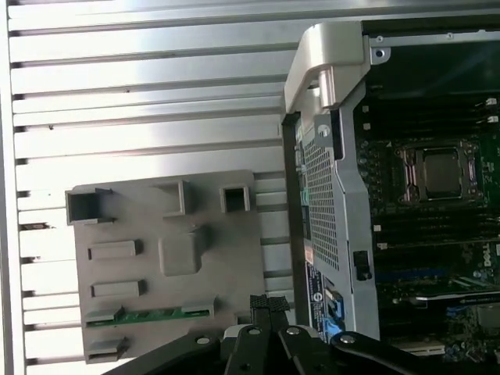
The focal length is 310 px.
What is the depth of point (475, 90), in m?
0.36
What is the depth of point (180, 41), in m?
0.38
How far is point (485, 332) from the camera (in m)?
0.36
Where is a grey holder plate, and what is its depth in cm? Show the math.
Position in the image: (227, 258)
Endpoints: (77, 275), (261, 254)
Apparent size = √((261 - 77)² + (275 - 254)²) = 185 px
True size ≈ 21.6 cm
Distance = focal length × true size / apparent size = 310 × 21.6 / 185 = 36.2 cm
